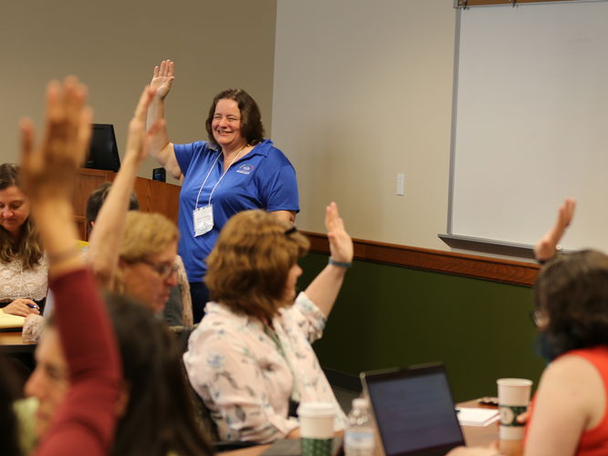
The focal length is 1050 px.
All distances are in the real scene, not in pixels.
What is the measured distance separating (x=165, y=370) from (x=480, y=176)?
14.2 ft

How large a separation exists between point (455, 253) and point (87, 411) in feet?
15.9

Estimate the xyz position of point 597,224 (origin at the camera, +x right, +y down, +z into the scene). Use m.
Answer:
(1.51, -0.02, 5.34)

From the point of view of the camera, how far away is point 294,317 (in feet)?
11.3

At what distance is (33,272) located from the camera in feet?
15.5

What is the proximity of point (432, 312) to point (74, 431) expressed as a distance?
504 centimetres

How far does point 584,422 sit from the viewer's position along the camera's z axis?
224 centimetres

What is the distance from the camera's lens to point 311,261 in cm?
729

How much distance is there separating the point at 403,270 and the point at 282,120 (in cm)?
161

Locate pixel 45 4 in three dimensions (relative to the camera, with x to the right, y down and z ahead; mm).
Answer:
(-1704, -1484, 7178)

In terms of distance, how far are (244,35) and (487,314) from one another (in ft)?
9.92

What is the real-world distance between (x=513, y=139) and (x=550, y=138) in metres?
0.25

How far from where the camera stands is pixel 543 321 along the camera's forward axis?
2.43 metres

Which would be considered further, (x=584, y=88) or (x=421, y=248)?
(x=421, y=248)

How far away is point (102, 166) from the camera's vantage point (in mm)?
6391

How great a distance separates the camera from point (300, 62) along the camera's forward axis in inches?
289

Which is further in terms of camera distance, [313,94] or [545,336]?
[313,94]

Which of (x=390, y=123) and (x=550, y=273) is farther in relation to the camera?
(x=390, y=123)

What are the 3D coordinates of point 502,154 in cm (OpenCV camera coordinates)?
(110, -41, 580)

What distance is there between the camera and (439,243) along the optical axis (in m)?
6.27

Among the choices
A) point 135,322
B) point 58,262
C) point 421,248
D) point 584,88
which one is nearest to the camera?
point 58,262

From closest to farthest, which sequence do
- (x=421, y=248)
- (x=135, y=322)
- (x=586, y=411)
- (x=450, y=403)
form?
(x=135, y=322) < (x=586, y=411) < (x=450, y=403) < (x=421, y=248)

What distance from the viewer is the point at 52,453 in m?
1.36
